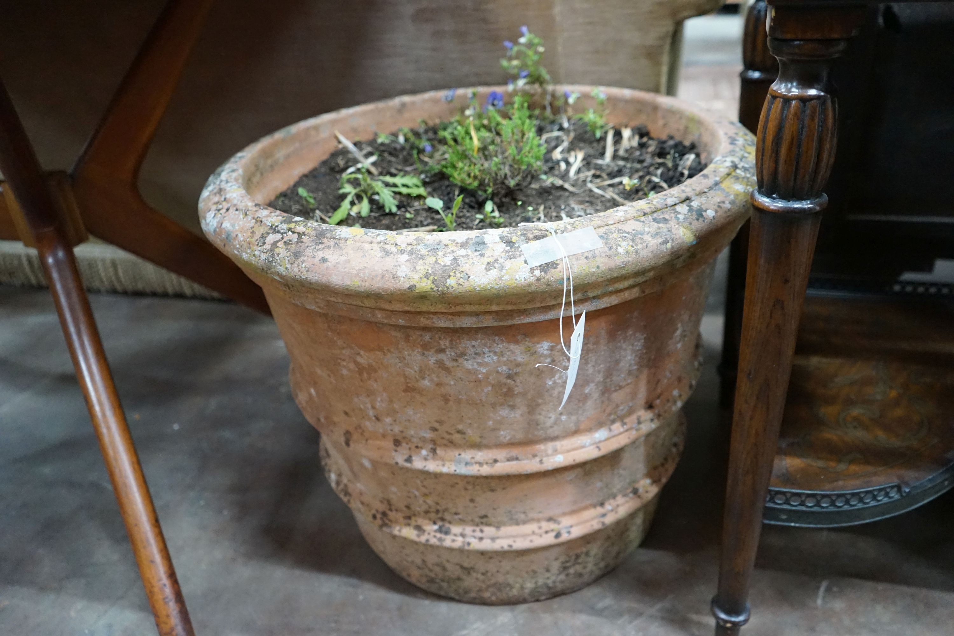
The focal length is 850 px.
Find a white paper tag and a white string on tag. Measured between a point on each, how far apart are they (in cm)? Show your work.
White paper tag: pixel (573, 356), depth ≈ 74.0 cm
White string on tag: pixel (572, 317), depth ≈ 72.1 cm
Difference in the image plane ≈ 3.5 cm
Depth difference = 74.0 − 72.1 = 1.9 cm
Straight-line distance = √(difference in the image plane² + depth difference²) = √(3.5² + 1.9²) = 4.0 cm
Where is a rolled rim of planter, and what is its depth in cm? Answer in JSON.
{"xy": [474, 253], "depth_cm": 68.0}
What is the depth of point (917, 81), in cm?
101.6
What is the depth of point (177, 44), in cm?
102.6
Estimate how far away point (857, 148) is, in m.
1.09
